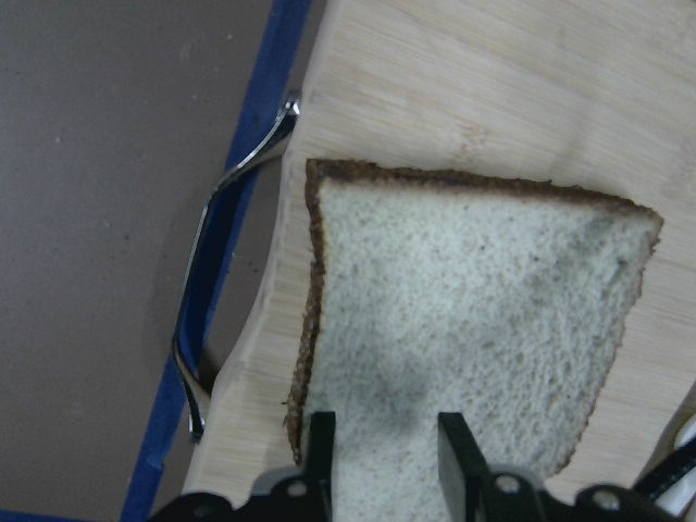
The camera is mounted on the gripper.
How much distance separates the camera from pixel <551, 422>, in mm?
174 mm
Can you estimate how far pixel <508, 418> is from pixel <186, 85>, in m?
0.145 m
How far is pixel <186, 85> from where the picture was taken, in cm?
14.0 cm
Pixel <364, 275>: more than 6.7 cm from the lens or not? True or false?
true
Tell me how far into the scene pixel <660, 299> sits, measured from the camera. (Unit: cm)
18.0 cm
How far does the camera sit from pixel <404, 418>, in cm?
15.8 cm
